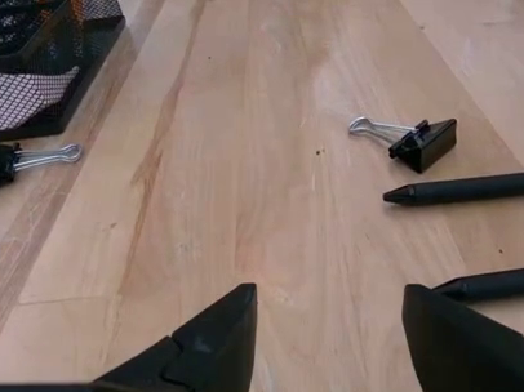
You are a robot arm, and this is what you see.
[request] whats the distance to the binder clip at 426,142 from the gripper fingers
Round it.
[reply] Approximately 5 inches.
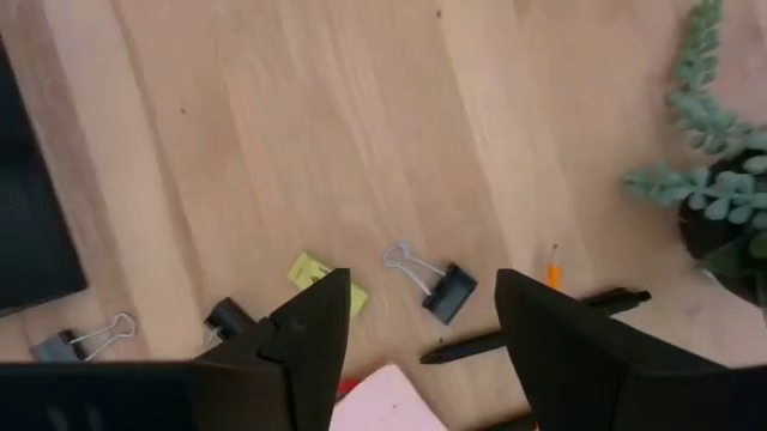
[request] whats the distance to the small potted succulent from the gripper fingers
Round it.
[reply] Approximately 7 inches.
